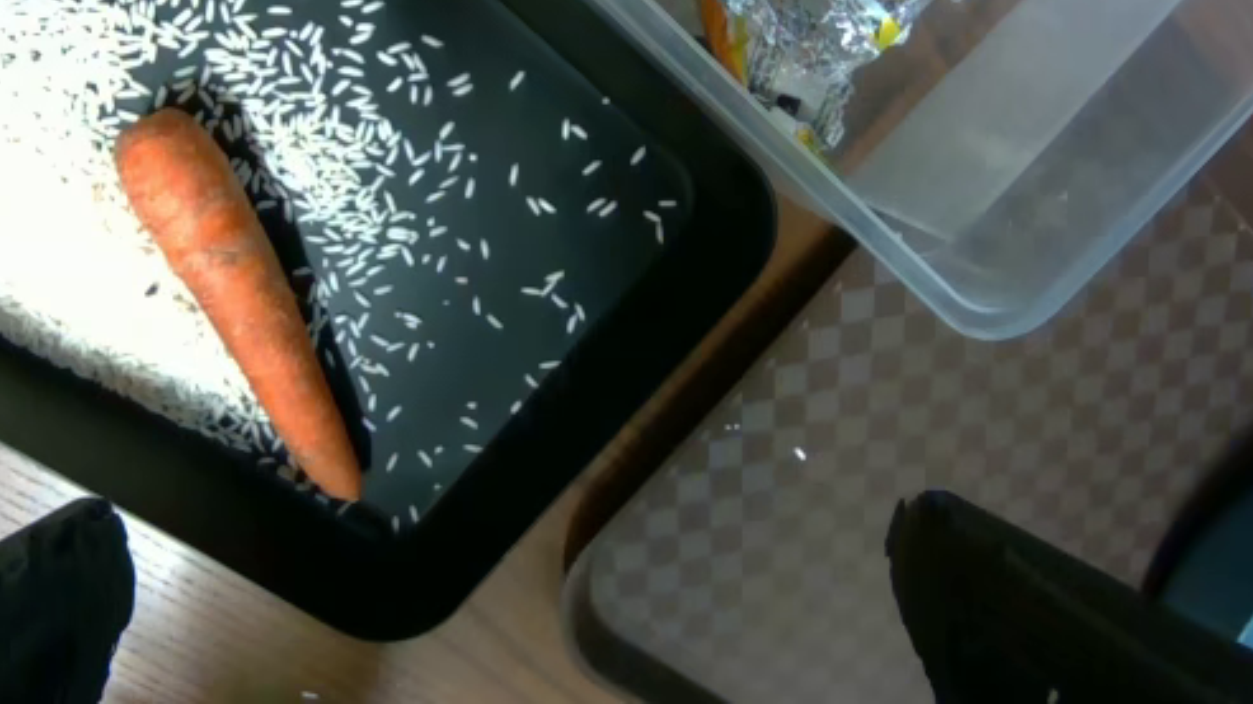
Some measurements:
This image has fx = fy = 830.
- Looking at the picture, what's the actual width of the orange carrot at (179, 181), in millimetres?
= 24
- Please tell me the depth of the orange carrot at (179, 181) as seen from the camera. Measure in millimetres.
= 218
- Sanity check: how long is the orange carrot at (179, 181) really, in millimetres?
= 133
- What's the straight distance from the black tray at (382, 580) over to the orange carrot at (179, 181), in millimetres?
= 153
